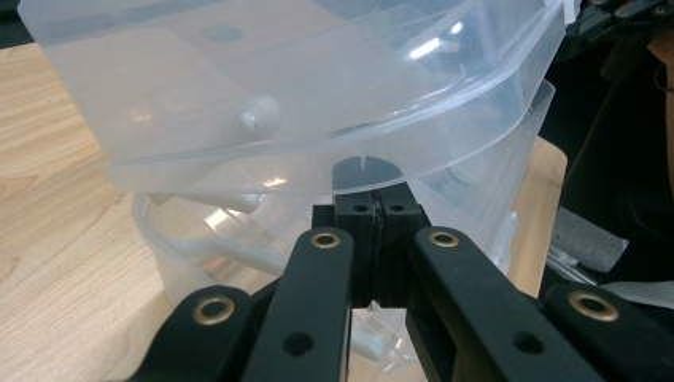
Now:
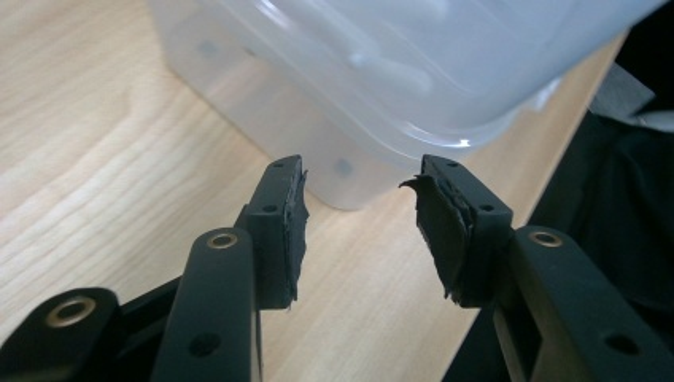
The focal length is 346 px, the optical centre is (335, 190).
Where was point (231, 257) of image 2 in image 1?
on the gripper
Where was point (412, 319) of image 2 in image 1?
out of view
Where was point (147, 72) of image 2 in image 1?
[148, 309]
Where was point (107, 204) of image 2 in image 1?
out of view
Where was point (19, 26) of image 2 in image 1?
[44, 281]
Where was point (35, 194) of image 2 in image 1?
out of view
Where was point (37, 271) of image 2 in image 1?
out of view
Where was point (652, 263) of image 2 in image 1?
out of view
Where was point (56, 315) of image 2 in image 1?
on the gripper
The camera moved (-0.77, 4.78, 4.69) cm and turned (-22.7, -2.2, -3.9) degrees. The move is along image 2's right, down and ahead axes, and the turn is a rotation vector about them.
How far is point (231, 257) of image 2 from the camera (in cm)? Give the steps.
Match in image 1: it moves with the camera, so can't triangulate
Depth by eye ≈ 7.0 cm
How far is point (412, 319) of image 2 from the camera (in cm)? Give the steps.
Match in image 1: out of view, so can't triangulate
Depth by eye ≈ 21.3 cm
